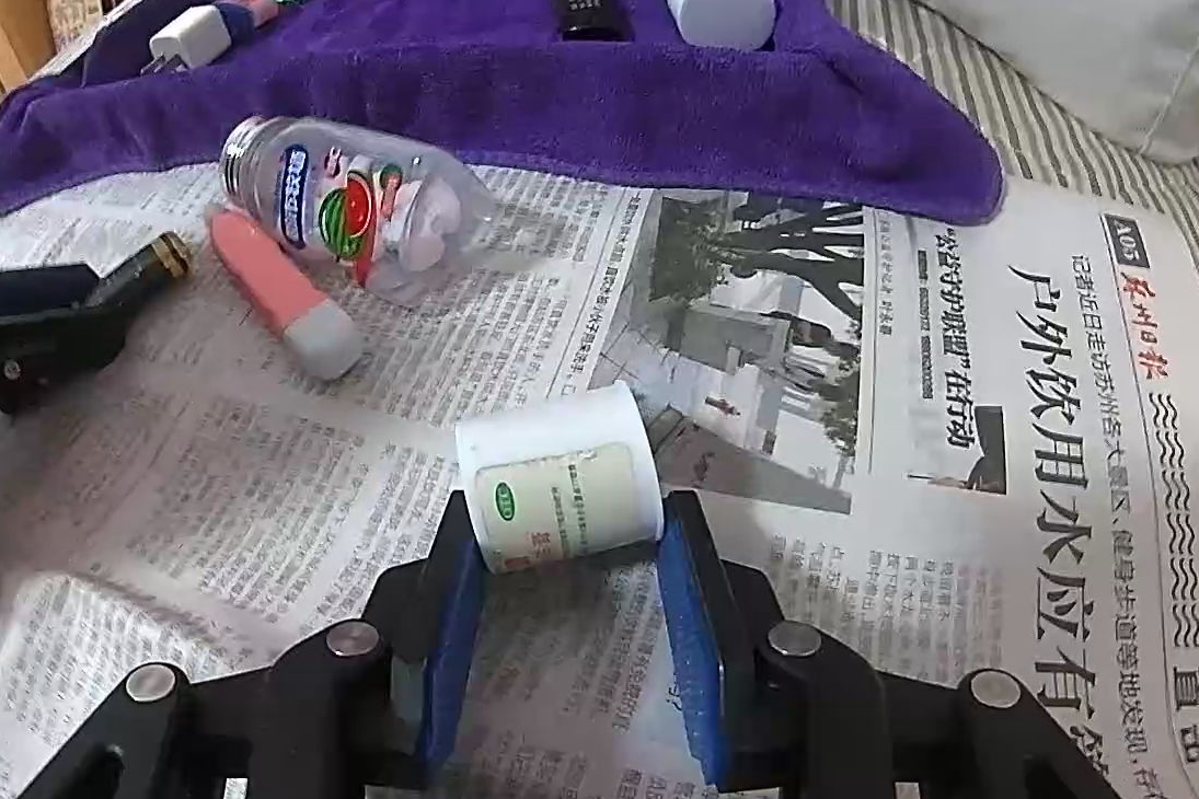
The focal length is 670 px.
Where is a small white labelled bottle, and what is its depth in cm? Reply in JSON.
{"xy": [560, 489], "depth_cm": 10.3}
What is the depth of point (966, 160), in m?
0.163
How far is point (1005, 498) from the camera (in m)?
0.121
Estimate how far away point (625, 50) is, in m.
0.170
